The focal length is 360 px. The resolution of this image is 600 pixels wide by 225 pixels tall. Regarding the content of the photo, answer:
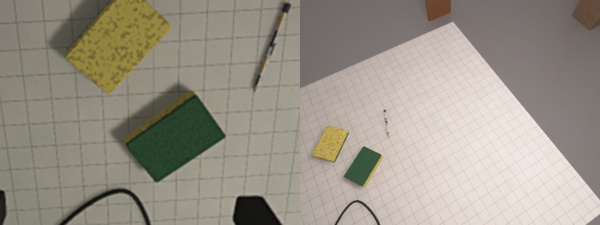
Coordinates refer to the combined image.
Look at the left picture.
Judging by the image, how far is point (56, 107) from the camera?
435 millimetres

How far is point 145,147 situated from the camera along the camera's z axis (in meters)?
0.446

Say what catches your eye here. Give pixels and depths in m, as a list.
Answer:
- pencil (271, 45): 0.447 m
- sponge (117, 40): 0.393 m

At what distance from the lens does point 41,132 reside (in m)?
0.443

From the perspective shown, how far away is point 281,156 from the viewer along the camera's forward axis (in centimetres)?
51.2

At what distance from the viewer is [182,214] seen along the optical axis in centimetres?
52.0

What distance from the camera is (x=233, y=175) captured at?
51.1cm
